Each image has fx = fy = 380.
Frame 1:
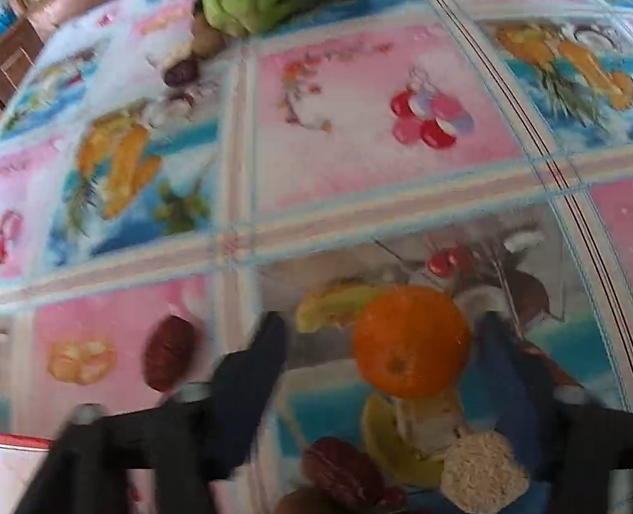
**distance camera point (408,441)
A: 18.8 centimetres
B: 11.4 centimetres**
B: 11.4 centimetres

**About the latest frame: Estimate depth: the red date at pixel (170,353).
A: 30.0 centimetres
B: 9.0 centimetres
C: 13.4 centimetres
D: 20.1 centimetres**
C: 13.4 centimetres

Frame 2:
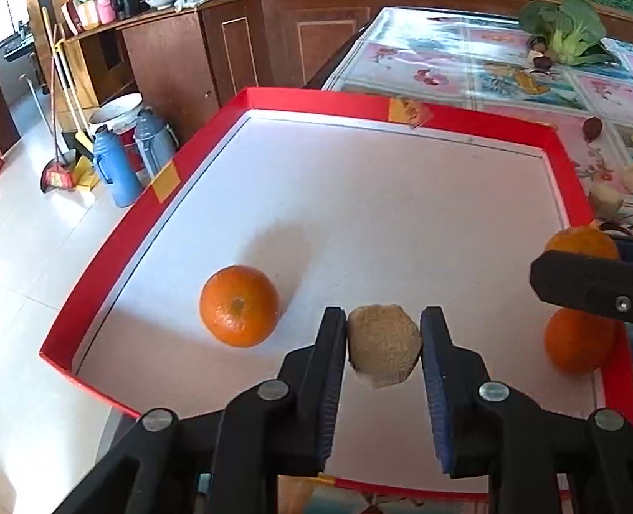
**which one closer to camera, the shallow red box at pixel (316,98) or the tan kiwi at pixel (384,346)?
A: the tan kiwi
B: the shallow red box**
A: the tan kiwi

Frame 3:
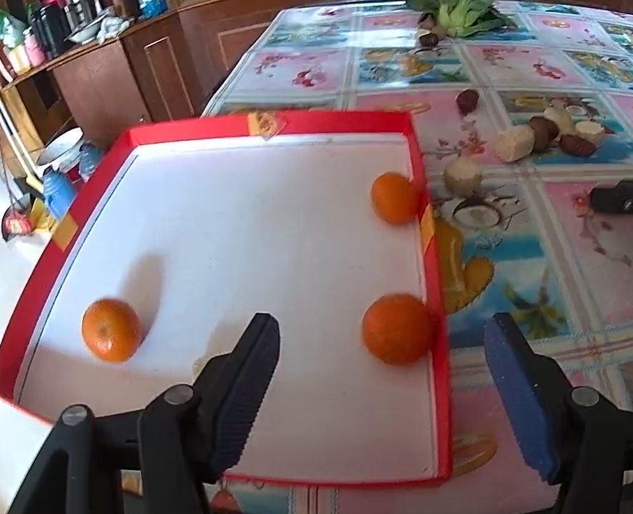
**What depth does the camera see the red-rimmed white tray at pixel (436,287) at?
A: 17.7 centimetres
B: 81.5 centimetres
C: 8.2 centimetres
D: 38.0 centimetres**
A: 17.7 centimetres

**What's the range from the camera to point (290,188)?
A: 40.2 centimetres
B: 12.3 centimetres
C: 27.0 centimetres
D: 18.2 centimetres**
C: 27.0 centimetres

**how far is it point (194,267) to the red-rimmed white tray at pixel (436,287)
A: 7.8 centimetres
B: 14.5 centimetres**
B: 14.5 centimetres

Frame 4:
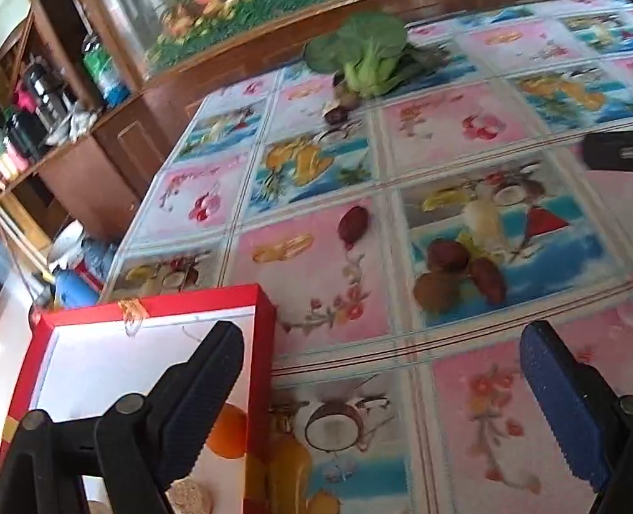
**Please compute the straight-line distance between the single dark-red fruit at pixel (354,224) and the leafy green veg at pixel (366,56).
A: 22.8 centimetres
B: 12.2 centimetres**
A: 22.8 centimetres

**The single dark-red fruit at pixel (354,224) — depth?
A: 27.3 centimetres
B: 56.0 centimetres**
A: 27.3 centimetres

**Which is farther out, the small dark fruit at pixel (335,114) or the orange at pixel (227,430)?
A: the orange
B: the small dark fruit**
B: the small dark fruit

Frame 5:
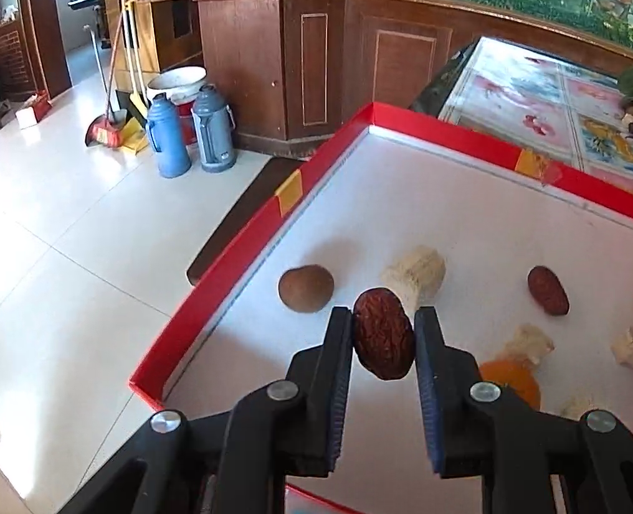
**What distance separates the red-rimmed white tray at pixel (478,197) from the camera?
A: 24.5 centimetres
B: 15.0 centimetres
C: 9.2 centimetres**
A: 24.5 centimetres

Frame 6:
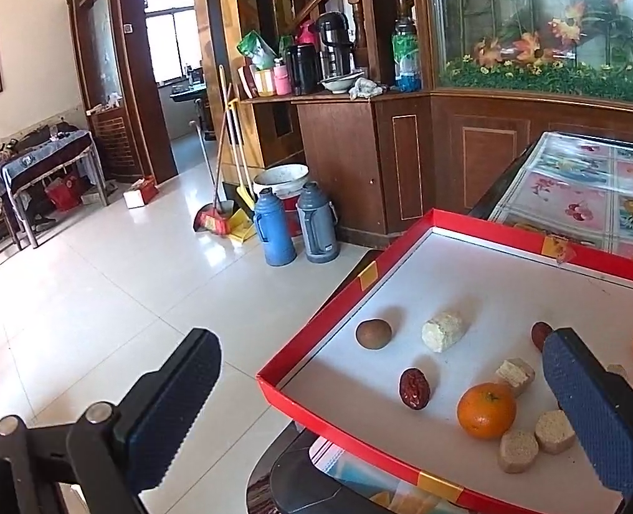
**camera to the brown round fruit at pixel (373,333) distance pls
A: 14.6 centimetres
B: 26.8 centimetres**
B: 26.8 centimetres

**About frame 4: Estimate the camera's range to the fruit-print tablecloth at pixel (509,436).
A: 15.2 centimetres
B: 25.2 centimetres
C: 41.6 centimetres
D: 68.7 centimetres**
A: 15.2 centimetres

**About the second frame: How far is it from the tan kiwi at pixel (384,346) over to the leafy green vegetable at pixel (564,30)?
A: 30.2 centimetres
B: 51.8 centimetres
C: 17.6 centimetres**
B: 51.8 centimetres

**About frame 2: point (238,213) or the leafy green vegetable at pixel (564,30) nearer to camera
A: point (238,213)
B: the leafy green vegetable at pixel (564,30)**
A: point (238,213)

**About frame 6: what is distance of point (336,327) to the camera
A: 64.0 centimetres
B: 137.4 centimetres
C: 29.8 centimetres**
C: 29.8 centimetres

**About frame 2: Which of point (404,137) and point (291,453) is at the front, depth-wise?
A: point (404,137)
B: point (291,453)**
B: point (291,453)

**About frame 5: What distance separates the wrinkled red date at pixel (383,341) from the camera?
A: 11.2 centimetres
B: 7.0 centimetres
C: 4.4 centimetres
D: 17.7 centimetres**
A: 11.2 centimetres

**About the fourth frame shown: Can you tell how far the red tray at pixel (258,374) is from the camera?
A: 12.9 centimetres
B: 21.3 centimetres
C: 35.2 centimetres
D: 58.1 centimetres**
B: 21.3 centimetres

